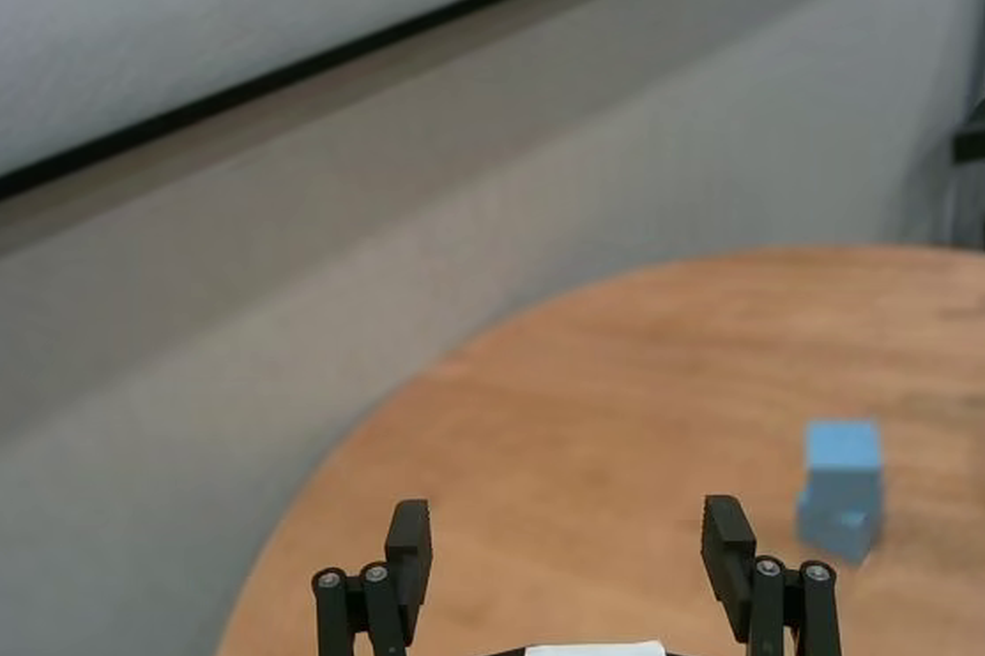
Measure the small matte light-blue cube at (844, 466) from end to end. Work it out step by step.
True size: about 4.0 cm
Edges: (844, 421), (844, 511)
Size in the image = 511 - 421 = 90 px
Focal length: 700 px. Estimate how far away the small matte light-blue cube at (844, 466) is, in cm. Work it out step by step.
Distance = focal length * true size / size in the image = 700 * 4.0 / 90 = 31.1 cm
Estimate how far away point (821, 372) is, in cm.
43.8
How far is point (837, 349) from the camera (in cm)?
45.2
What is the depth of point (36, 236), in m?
0.365
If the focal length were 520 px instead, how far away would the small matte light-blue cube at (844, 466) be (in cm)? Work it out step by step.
Distance = focal length * true size / size in the image = 520 * 4.0 / 90 = 23.1 cm
